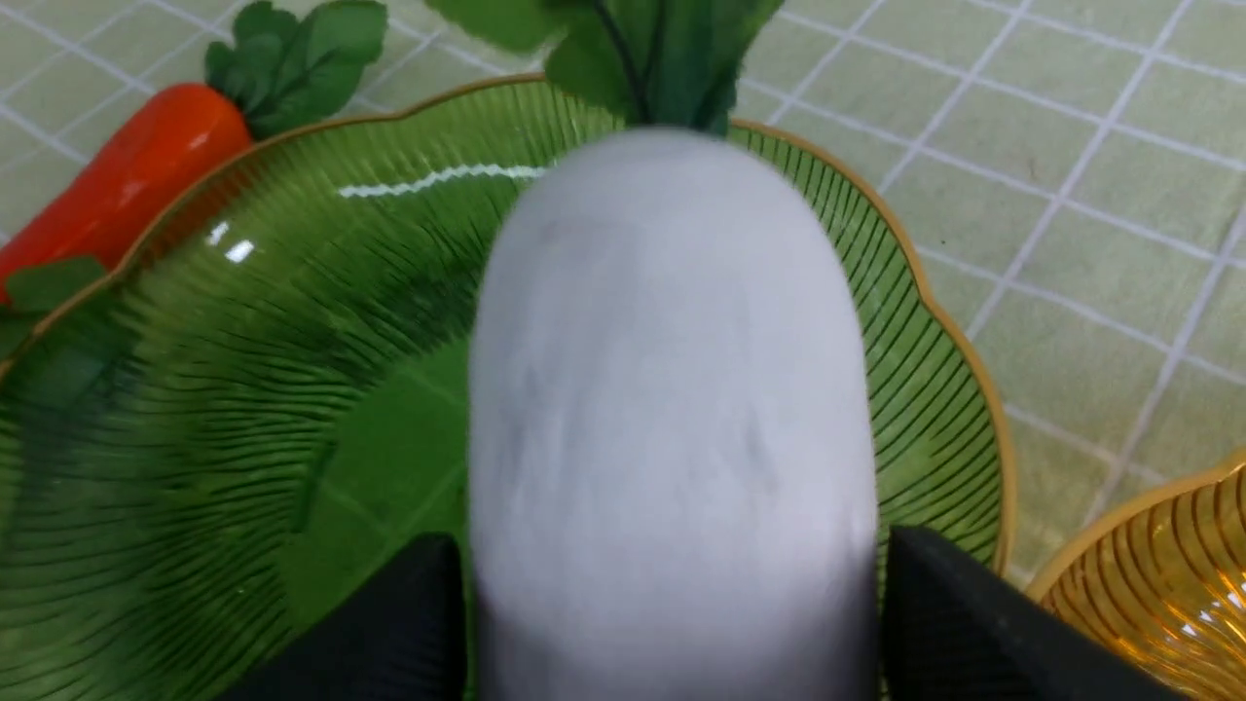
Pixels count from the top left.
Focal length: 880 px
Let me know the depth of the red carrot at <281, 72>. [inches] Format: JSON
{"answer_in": 14.0}
